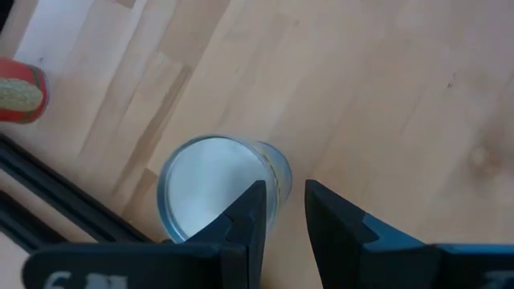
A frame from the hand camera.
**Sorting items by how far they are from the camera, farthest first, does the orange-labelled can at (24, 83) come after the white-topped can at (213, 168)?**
No.

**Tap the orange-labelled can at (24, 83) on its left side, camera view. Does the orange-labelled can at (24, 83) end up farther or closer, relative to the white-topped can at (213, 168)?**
Closer.

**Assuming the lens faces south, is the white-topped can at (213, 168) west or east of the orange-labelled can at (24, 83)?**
West.

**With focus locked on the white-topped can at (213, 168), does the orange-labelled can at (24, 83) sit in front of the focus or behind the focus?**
Behind the focus.

